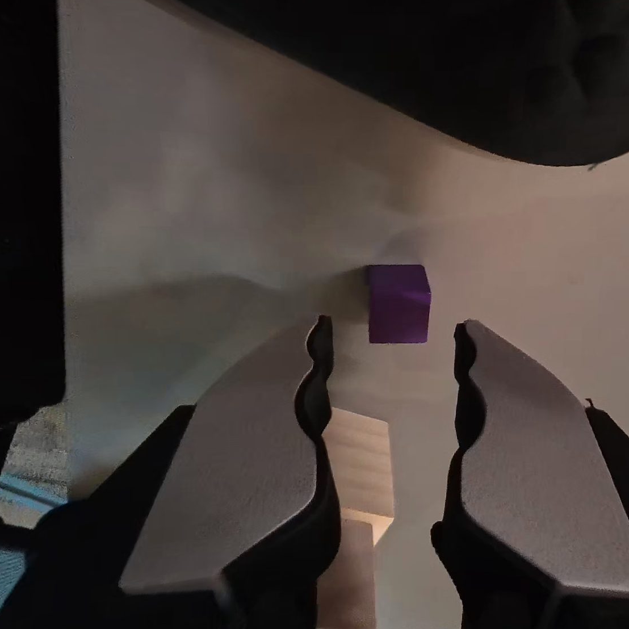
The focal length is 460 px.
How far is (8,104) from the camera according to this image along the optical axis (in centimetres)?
14.9

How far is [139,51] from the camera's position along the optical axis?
0.14 metres

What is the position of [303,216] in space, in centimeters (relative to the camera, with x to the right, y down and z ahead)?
(-0.1, -3.1, 15.7)

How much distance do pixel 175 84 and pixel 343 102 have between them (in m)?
0.05

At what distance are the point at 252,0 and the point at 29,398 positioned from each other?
19.0cm

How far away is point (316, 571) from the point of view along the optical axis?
2.88 inches

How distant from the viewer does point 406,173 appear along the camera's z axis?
14.6cm

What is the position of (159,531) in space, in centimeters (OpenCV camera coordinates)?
(-2.2, 3.3, 7.0)

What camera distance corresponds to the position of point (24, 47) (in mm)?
142

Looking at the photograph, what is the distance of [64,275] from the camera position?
0.18 metres

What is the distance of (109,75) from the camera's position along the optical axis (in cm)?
14.2

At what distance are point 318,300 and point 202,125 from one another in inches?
2.57

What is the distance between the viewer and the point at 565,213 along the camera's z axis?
5.76 inches

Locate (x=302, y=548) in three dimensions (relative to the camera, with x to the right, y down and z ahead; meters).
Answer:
(-0.001, 0.036, 0.068)

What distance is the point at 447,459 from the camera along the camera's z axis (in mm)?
214
